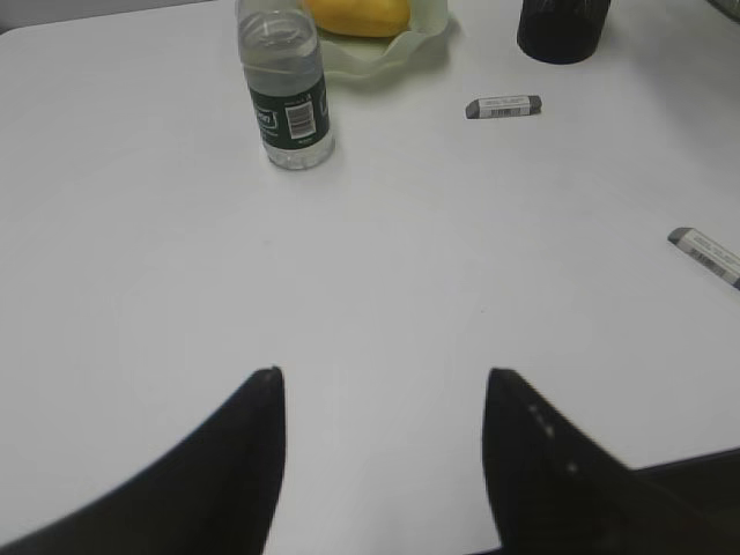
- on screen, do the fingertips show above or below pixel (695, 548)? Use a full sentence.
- In the shot, the fingertips are above pixel (695, 548).
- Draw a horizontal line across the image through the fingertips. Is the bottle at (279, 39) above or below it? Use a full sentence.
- The bottle at (279, 39) appears above the fingertips in the image.
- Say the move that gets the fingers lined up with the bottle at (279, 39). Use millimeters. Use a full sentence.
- Pointing the fingers straight at the bottle at (279, 39) calls for a shift of 69 millimetres to the left and 74 millimetres up.
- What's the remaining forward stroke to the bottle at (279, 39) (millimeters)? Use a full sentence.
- The approach-axis offset between the TCP and the bottle at (279, 39) is 329 millimetres.
